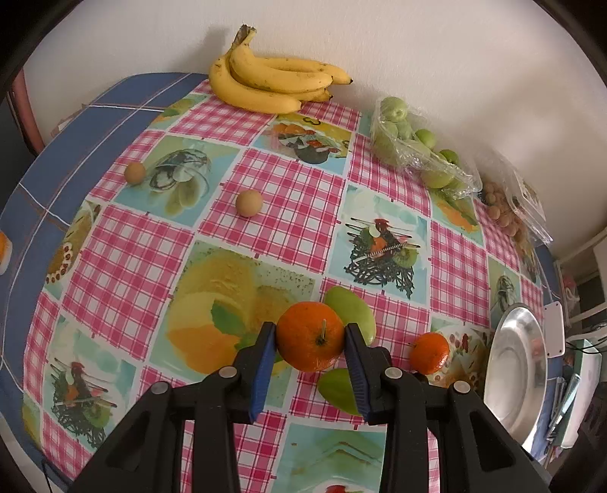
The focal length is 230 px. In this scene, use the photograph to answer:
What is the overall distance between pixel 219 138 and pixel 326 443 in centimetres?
34.3

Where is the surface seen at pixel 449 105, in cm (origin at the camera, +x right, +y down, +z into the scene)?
(25.1, -28.5, 28.2)

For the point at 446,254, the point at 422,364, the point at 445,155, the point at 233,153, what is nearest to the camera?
the point at 422,364

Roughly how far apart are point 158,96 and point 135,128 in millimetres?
104

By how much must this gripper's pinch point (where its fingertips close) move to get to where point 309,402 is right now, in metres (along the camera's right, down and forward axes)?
(0.002, 0.074, 0.035)

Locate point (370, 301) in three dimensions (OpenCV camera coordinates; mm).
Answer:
(59, 32, 212)

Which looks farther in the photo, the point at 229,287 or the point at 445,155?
the point at 445,155

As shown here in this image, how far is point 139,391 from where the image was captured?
13.3cm

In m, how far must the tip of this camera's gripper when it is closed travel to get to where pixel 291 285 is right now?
0.073

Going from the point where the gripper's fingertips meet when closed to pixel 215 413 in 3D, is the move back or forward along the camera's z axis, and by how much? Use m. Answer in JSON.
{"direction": "back", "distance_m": 0.077}

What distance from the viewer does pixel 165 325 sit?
16.1 cm

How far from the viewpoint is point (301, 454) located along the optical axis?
0.145m

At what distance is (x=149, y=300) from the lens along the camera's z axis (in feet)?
0.538

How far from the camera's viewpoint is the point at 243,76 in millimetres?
244

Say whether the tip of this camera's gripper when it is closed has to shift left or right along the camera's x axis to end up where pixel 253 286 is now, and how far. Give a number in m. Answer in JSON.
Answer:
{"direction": "left", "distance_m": 0.045}

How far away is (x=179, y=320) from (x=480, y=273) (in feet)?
1.206

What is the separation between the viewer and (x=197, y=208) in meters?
0.205

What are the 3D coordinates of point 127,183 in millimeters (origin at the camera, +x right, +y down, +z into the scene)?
(-205, -95, 195)

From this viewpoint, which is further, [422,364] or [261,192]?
[261,192]

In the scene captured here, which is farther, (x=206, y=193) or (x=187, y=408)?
(x=206, y=193)

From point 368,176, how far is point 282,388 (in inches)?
9.96

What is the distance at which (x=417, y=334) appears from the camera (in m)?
0.211

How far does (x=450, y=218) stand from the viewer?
287 millimetres

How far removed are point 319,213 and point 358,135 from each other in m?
0.184

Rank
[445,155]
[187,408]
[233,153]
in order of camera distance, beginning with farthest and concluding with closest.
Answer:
[445,155], [233,153], [187,408]

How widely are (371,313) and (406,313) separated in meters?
0.066

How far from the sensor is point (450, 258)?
26.0 cm
